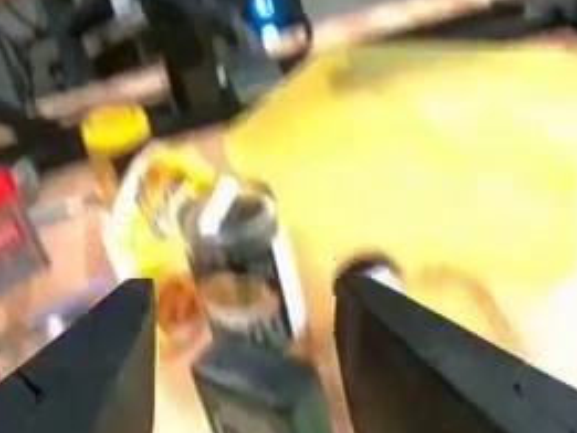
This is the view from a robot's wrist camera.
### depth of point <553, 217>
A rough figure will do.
approximately 43 cm

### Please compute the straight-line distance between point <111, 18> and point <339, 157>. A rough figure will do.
approximately 22 cm

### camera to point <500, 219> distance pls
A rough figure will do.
approximately 46 cm

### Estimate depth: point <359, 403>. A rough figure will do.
approximately 10 cm

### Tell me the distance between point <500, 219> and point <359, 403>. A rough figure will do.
approximately 39 cm

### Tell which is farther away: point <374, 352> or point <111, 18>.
point <111, 18>

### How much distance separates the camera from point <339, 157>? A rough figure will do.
approximately 62 cm

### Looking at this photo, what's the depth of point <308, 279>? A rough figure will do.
approximately 50 cm

